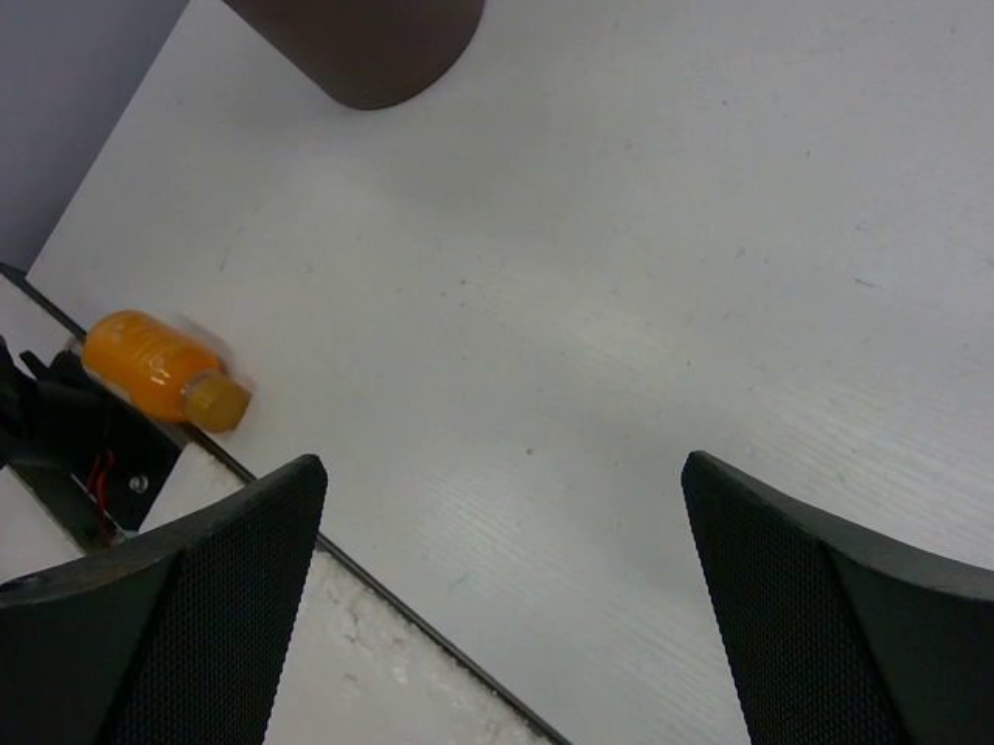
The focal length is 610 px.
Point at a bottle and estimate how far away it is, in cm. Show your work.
Location: (149, 363)
Edges: (90, 331), (239, 417)
Size in the image = √((239 − 90)² + (417 − 331)²) = 172 px
True size ≈ 12.3 cm
Distance from the camera = focal length × true size ÷ size in the image = 610 × 12.3 ÷ 172 = 43.6 cm
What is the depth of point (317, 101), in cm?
50.5
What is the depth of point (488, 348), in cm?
37.8
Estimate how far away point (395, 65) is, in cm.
44.0
